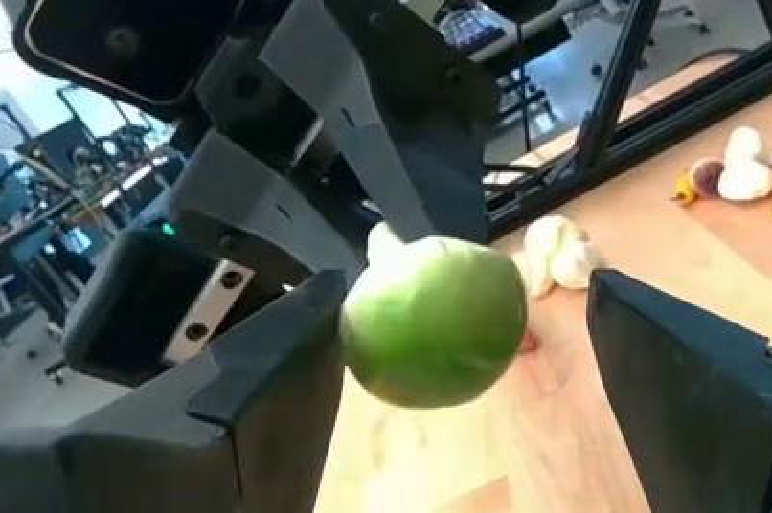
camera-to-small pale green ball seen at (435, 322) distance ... 0.090 m.
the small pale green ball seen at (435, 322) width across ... 0.028 m.
